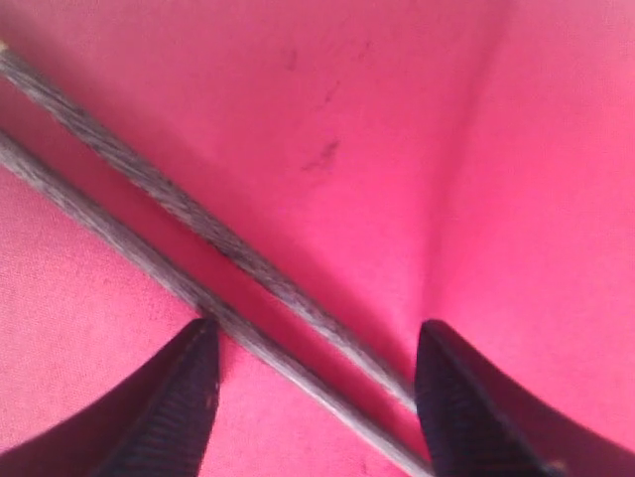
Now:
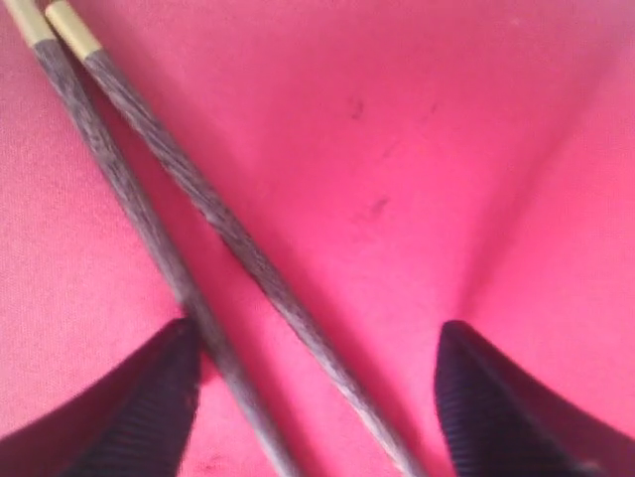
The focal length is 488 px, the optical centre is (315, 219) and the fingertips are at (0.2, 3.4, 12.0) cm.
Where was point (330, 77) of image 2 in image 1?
[261, 33]
